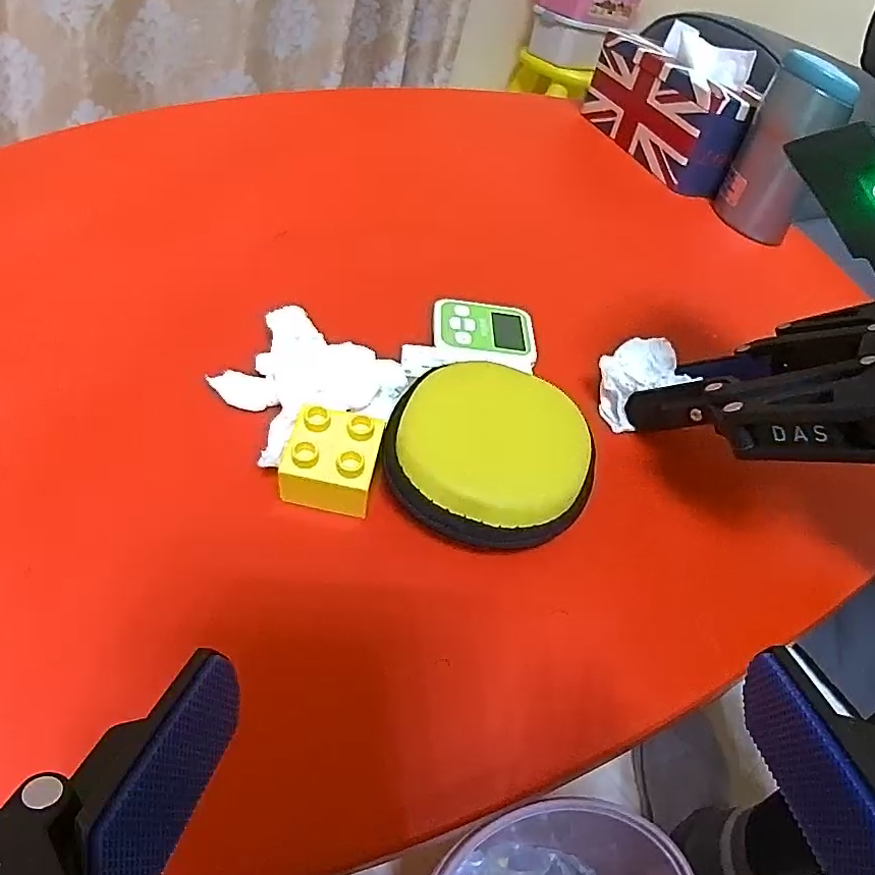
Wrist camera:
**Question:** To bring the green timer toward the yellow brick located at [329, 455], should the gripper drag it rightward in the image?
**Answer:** No.

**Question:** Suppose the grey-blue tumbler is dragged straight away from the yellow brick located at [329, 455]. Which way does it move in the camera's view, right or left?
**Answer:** Right.

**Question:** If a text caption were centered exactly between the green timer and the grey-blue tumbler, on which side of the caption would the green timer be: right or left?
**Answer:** Left.

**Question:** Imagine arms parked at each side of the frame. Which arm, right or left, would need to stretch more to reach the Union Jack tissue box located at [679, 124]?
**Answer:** Left.

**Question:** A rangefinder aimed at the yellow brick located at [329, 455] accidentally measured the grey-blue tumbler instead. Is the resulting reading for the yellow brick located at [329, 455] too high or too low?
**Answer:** Too high.

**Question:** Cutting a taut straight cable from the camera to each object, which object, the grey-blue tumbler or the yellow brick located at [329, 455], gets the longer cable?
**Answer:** The grey-blue tumbler.

